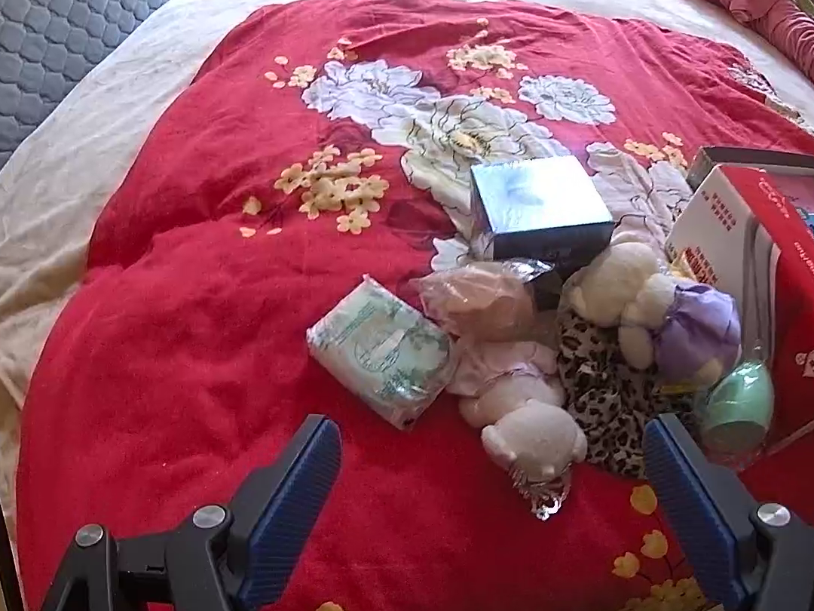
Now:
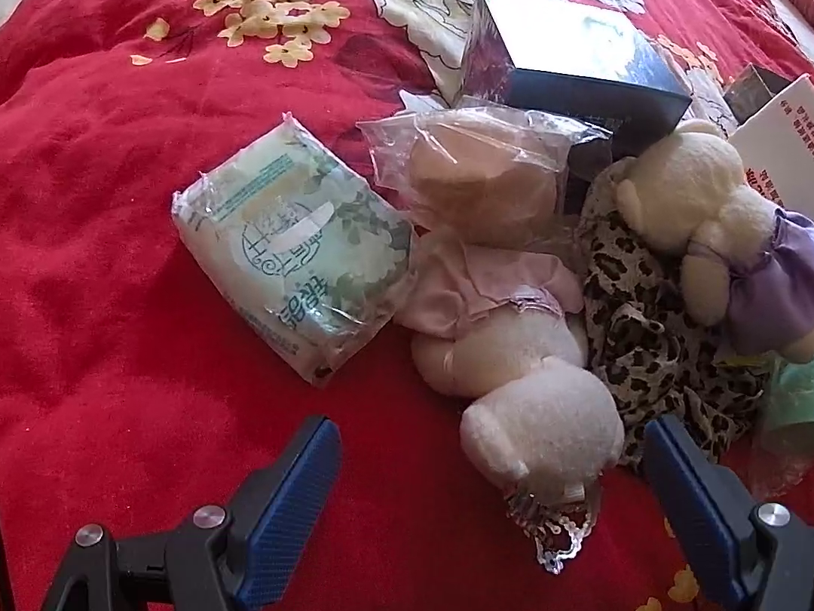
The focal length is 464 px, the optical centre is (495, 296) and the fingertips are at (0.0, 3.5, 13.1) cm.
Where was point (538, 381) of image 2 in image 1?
[521, 411]
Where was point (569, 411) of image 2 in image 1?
[538, 425]
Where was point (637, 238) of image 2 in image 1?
[587, 322]
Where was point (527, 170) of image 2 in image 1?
[505, 299]
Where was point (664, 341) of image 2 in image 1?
[610, 383]
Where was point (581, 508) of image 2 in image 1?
[560, 484]
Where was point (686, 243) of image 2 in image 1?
[617, 320]
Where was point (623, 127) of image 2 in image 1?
[573, 251]
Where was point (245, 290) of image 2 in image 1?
[360, 381]
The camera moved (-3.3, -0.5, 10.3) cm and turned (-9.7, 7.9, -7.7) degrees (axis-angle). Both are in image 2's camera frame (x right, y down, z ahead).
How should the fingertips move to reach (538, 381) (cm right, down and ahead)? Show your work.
Same point in image 1: (521, 411)
Lens distortion: small
With the camera's turn undone = (521, 411) rotated by (9.7, -7.9, 7.7) degrees = (447, 329)
Disparity in x = 447 - 538 = -91 px
Pixels from centre = 447 - 495 = -48 px
Depth = (focal length * move right - pixels from centre * move ahead) / disparity = (464 * (-3.3) - (-48) * 10.3) / (-91) = (-1531.2 - (-494.4)) / (-91) = -1036.8 / (-91) = 11.4 cm
Right of the camera = (x - centre x) * depth / focal length = (538 - 495) * 11.4 / 464 = 1.1 cm
Down from the camera = (y - centre y) * depth / focal length = (381 - 296) * 11.4 / 464 = 2.1 cm
Offset = (right, down, depth) - fingertips = (1.1, 2.1, 11.4) - (0.0, 3.5, 13.1) = (1.1, -1.4, -1.7) cm
Would the fingertips close on that exact spot? maybe
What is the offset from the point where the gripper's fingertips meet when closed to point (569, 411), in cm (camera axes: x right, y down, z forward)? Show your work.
Same point in image 1: (538, 425)
Lens distortion: small
With the camera's turn undone = (538, 425) rotated by (9.7, -7.9, 7.7) degrees = (462, 344)
Disparity in x = 462 - 569 = -107 px
Pixels from centre = 462 - 495 = -33 px
Depth = (focal length * move right - pixels from centre * move ahead) / disparity = (464 * (-3.3) - (-33) * 10.3) / (-107) = (-1531.2 - (-339.9)) / (-107) = -1191.3 / (-107) = 11.1 cm
Right of the camera = (x - centre x) * depth / focal length = (569 - 495) * 11.1 / 464 = 1.8 cm
Down from the camera = (y - centre y) * depth / focal length = (411 - 296) * 11.1 / 464 = 2.8 cm
Offset = (right, down, depth) - fingertips = (1.8, 2.8, 11.1) - (0.0, 3.5, 13.1) = (1.8, -0.7, -2.0) cm
Would the fingertips close on that exact spot? maybe
